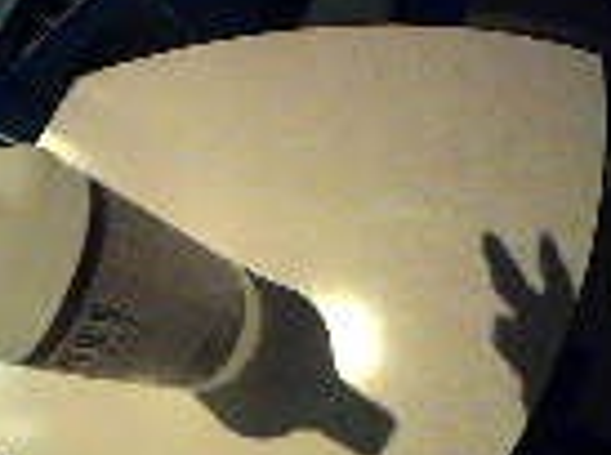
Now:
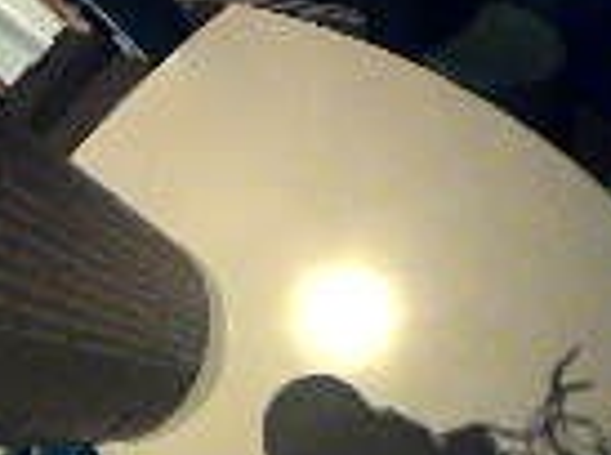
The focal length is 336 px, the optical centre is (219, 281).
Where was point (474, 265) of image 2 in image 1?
[254, 143]
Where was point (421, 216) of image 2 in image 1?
[206, 138]
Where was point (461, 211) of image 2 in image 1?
[235, 115]
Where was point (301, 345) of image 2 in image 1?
hidden
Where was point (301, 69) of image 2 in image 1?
[120, 96]
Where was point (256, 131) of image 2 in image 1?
[93, 156]
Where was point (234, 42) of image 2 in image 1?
[79, 104]
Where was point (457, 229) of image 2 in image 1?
[234, 129]
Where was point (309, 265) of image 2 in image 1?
hidden
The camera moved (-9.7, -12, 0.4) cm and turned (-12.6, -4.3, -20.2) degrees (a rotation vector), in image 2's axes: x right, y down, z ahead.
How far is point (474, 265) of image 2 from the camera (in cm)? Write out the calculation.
Same point in image 1: (254, 143)
Lens distortion: too large to triangulate
Depth: about 20.2 cm
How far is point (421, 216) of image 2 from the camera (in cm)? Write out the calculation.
Same point in image 1: (206, 138)
Lens distortion: too large to triangulate
Depth: about 23.6 cm
